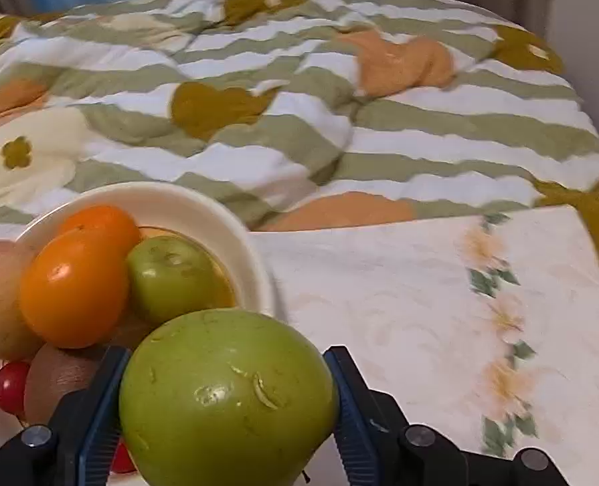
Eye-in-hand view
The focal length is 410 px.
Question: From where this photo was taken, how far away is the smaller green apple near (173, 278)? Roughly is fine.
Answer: 19 centimeters.

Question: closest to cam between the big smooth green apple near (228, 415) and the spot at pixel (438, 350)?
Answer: The big smooth green apple near (228, 415).

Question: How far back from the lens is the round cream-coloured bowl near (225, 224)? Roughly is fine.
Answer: 24 centimeters.

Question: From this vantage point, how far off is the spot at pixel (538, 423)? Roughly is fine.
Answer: 19 centimeters.

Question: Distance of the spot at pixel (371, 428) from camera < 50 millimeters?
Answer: Nope.

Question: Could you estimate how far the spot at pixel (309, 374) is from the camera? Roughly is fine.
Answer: 9 centimeters.

